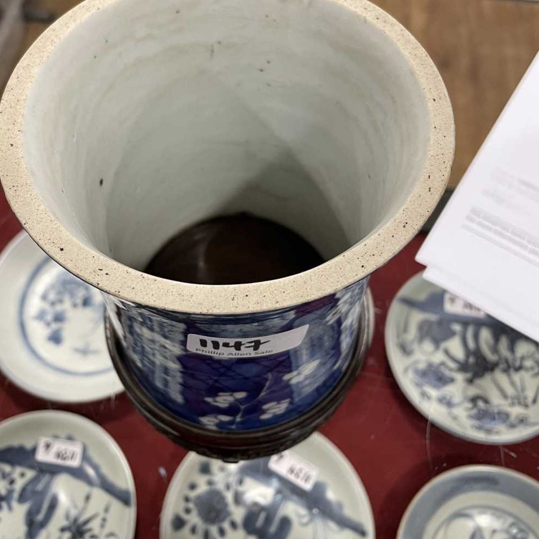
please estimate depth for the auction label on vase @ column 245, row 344 The auction label on vase @ column 245, row 344 sits about 12.3 inches away.
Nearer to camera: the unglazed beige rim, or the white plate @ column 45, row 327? The unglazed beige rim is in front.
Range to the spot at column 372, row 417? I'd estimate 18.0 inches.
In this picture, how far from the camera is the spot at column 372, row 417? The depth is 18.0 inches.
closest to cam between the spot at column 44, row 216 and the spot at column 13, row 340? The spot at column 44, row 216, I think.
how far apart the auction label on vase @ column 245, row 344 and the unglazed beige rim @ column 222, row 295 I'd say 1.1 inches.
